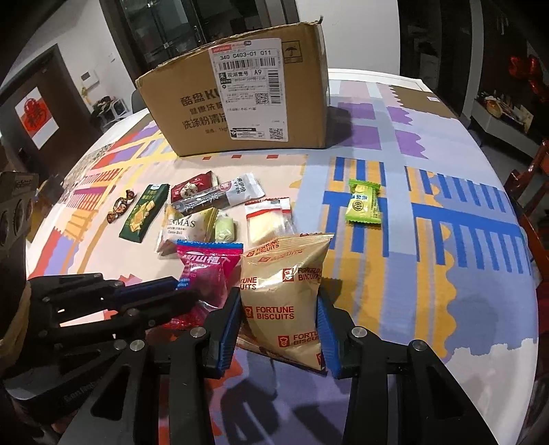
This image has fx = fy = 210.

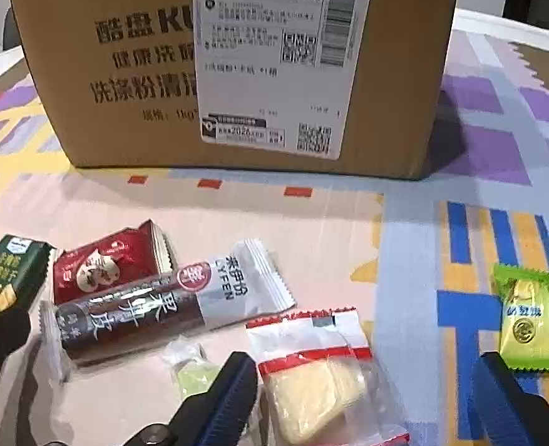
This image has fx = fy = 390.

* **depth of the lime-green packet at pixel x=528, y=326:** 118 mm
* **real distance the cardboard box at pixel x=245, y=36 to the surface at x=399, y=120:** 81 mm
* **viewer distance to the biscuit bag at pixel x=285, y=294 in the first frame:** 100 mm
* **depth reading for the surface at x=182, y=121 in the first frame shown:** 231 mm
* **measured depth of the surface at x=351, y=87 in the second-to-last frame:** 359 mm
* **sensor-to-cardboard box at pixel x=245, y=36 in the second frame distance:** 156 mm
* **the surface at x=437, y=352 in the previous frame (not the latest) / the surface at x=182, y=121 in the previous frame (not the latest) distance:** 362 mm
